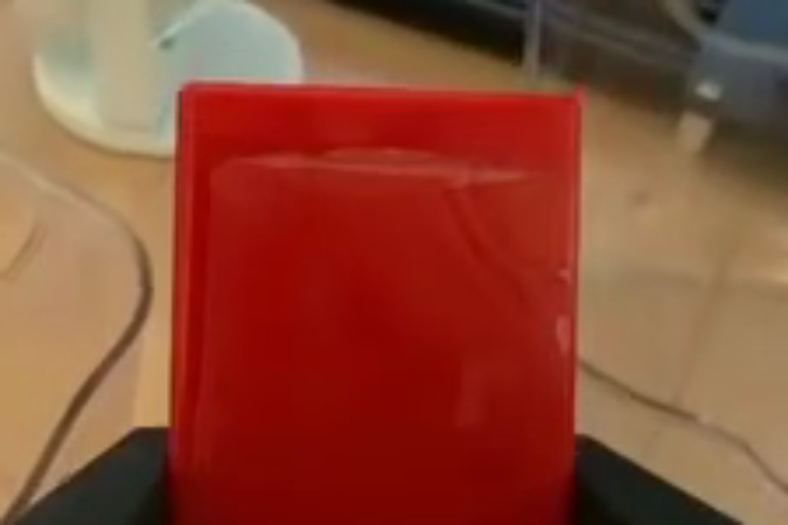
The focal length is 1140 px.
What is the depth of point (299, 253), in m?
0.097
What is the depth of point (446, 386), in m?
0.096
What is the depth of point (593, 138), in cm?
43.3
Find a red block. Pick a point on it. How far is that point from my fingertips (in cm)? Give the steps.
Where the fingertips would meet: pixel (353, 482), depth ≈ 11.0 cm
Red block: pixel (376, 446), depth ≈ 9.6 cm
Ahead = object depth - fingertip depth = 9.6 - 11.0 = -1.4 cm
Right of the fingertips ≈ 0.1 cm
Down from the fingertips ≈ -0.5 cm
Straight-line distance = √(ahead² + right² + down²) = √((-1.4)² + 0.1² + (-0.5)²) = 1.5 cm
